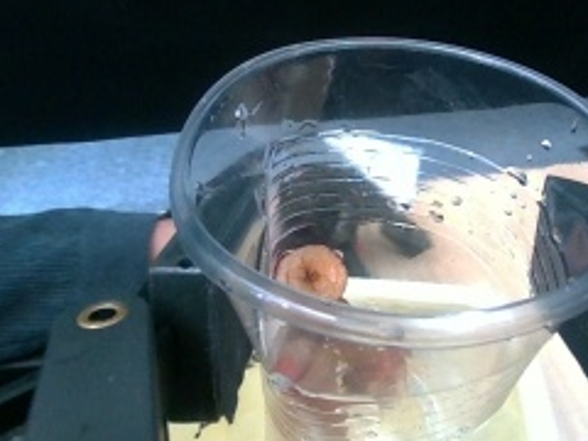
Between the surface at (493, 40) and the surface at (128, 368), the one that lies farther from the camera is the surface at (493, 40).
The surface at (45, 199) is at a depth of 1467 millimeters.
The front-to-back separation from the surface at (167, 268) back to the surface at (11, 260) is 291 millimeters.
